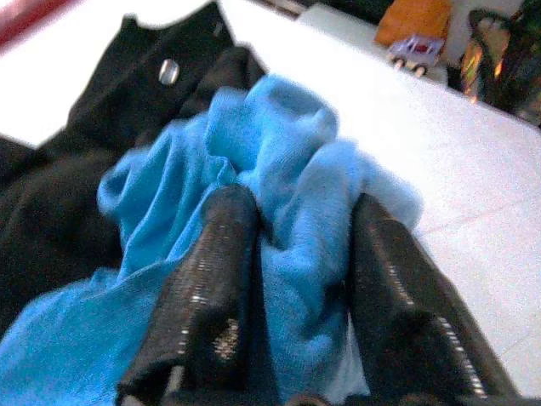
### Quick one: depth of the blue cloth at pixel (279, 126) in mm?
Approx. 103 mm

### Pick the farther one: point (475, 265) or point (368, 203).
Point (475, 265)

### Tell me how far into the scene point (26, 348) sits, measured from the camera. Answer in mm.
Approx. 79 mm

